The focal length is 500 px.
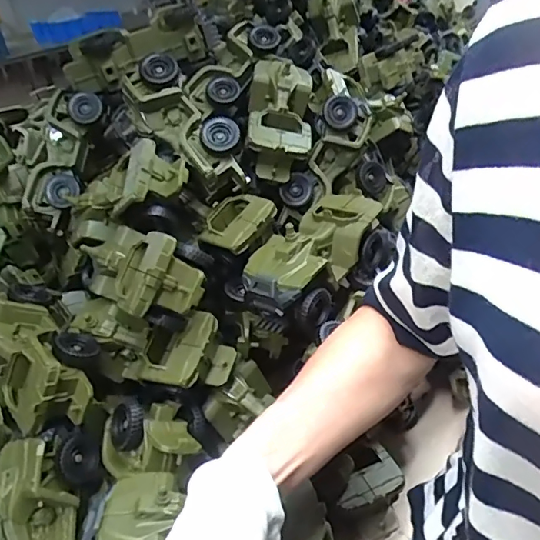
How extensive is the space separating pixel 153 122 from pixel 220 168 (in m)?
0.10

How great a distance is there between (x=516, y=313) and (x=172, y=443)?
31.5 centimetres

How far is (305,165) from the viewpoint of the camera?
2.076 ft

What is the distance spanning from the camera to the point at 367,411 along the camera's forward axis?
37.3 centimetres

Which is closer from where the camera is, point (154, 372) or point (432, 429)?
point (154, 372)

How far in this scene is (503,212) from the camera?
0.23 meters

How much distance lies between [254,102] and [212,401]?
15.18 inches

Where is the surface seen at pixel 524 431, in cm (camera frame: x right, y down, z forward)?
(11.0, 7.0, 21.6)

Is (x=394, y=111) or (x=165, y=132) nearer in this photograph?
(x=165, y=132)

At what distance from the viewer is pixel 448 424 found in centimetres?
61.1

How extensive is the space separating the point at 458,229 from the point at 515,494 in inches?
5.23

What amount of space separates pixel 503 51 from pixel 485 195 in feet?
0.21

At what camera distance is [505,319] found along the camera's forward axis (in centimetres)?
22.6

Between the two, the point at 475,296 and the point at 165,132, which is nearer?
the point at 475,296

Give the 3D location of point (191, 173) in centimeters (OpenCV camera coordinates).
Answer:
(-8.6, -10.6, 55.2)

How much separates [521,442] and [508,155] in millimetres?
128

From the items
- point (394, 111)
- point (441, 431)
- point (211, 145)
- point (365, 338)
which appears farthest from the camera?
point (394, 111)

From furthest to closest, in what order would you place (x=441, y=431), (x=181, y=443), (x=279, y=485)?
(x=441, y=431) > (x=181, y=443) > (x=279, y=485)

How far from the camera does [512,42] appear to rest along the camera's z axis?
224 millimetres

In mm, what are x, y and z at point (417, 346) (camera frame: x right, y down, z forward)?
(117, 61, 397)

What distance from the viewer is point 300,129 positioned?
0.61m

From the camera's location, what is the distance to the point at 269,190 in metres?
0.62

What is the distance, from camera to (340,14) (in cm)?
82.9
